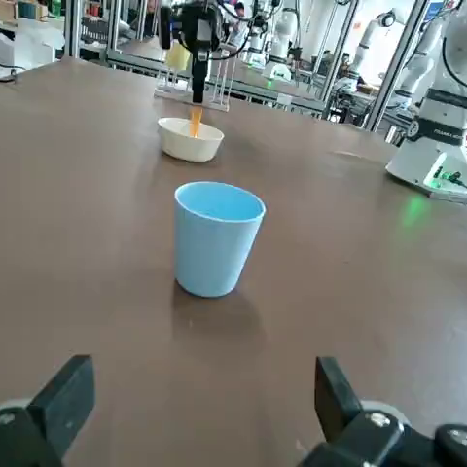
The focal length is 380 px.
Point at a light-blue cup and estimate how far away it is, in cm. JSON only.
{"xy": [210, 257], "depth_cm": 30.5}
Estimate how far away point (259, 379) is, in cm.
26.8
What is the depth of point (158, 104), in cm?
100.5
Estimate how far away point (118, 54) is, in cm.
188.1
